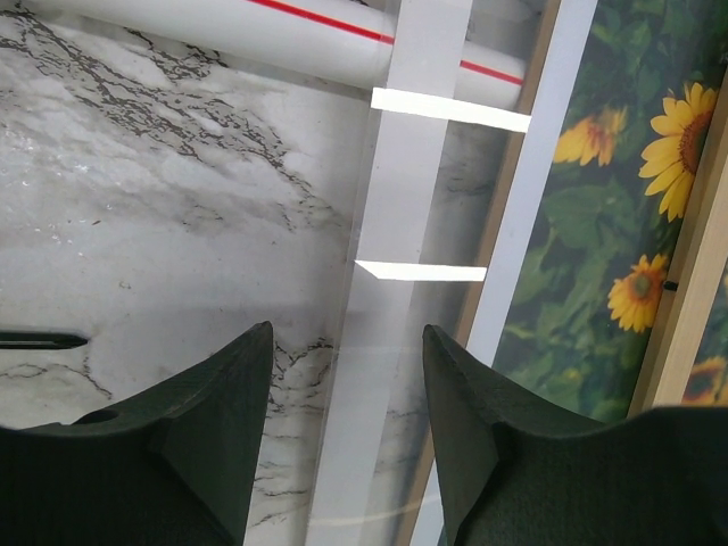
Input: Estimate the true distance between pixel (710,109) and pixel (181,436).
Output: 9.5 inches
Input: From the camera's point of view, is pixel (710,109) more than 4 inches away? Reply YES or NO.
Output: YES
Input: Tell me the distance from the camera to pixel (497,309).
Output: 7.3 inches
Input: Could you check if pixel (316,147) is closer to the camera than 10 inches? Reply YES or NO.
Output: YES
